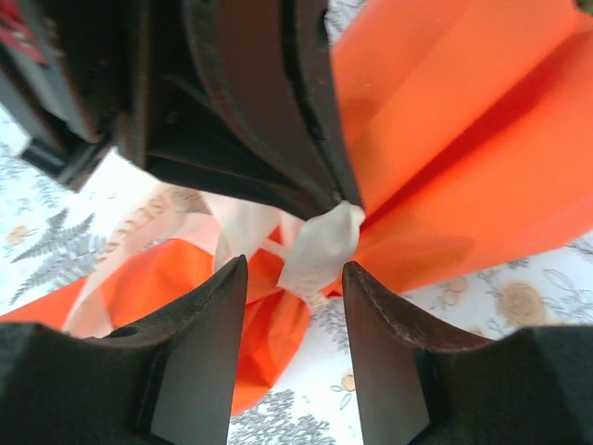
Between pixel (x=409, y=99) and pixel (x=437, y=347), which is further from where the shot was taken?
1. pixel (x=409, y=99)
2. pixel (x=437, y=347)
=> 1.
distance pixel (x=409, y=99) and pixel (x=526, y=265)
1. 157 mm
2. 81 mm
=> 1.
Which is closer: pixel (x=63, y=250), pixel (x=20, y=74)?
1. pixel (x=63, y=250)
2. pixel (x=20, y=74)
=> 2.
